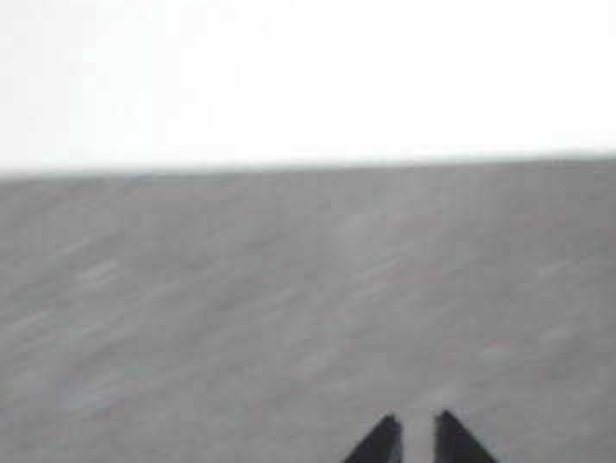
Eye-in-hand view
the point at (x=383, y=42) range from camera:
72.3 centimeters
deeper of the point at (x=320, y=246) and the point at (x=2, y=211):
the point at (x=2, y=211)
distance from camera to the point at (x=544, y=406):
45.3 centimeters
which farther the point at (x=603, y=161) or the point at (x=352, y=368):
the point at (x=603, y=161)
